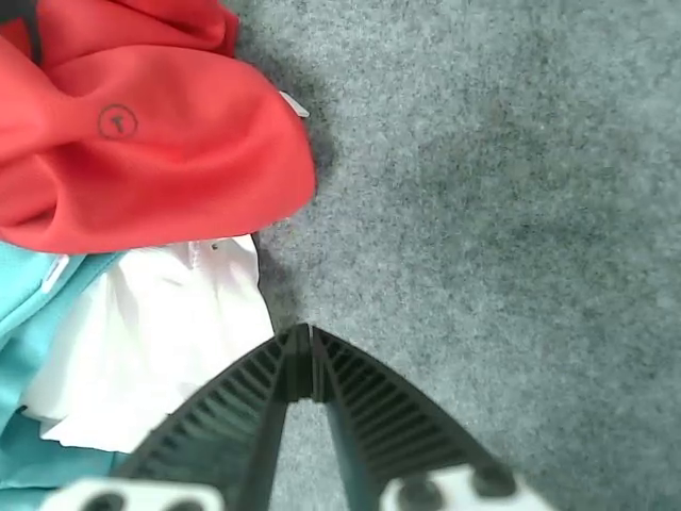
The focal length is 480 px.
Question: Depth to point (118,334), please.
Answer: about 187 millimetres

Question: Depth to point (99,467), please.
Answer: about 202 millimetres

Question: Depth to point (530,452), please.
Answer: about 210 millimetres

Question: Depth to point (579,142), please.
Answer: about 205 millimetres

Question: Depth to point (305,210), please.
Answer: about 220 millimetres

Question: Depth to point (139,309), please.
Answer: about 190 millimetres

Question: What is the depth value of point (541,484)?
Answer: about 210 millimetres

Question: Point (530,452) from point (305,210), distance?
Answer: about 146 millimetres

